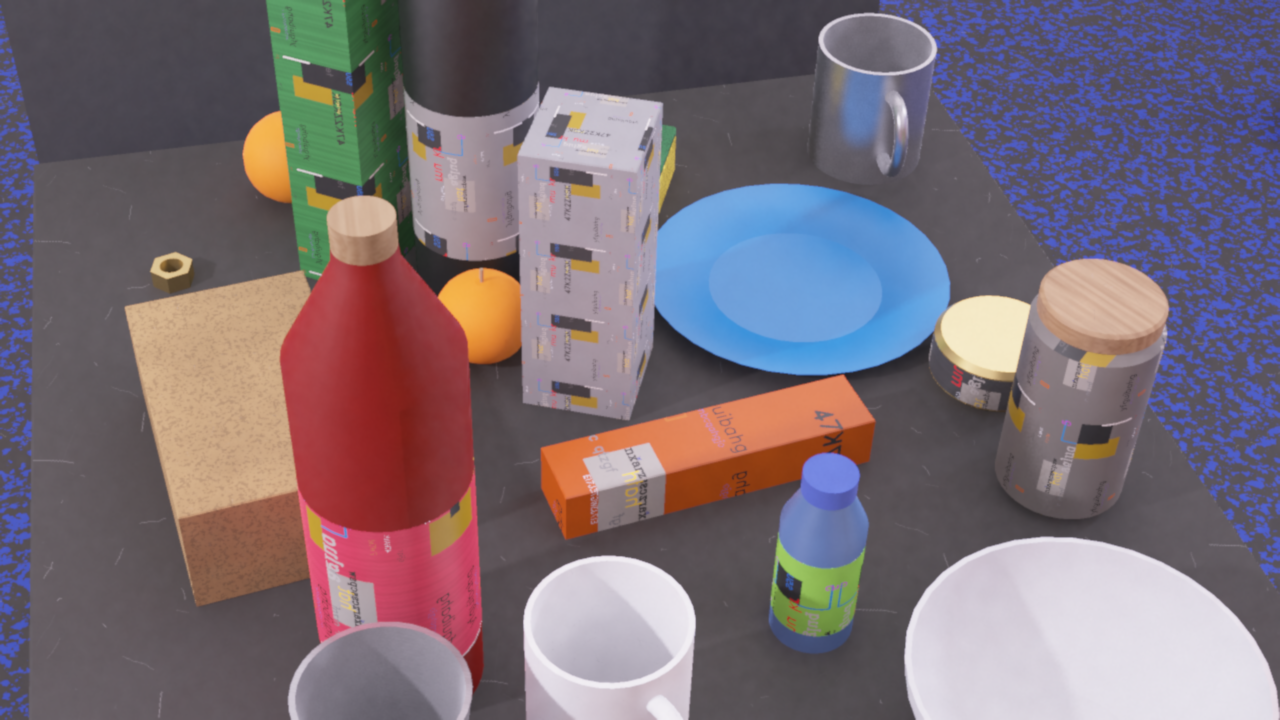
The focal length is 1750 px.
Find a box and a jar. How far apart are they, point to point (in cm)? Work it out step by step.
Box: pixel (702, 455), depth ≈ 105.7 cm
Jar: pixel (1081, 388), depth ≈ 99.9 cm
Offset in the image plane ≈ 21.8 cm
Depth offset = 105.7 − 99.9 = 5.8 cm
Total distance = √(offset in the image plane² + depth offset²) = √(21.8² + 5.8²) = 22.6 cm
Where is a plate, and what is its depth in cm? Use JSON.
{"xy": [798, 279], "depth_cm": 123.9}
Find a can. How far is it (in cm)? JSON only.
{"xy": [979, 350], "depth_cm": 113.9}
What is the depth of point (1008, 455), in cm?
107.0
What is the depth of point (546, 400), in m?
1.134
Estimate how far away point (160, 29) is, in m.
1.401
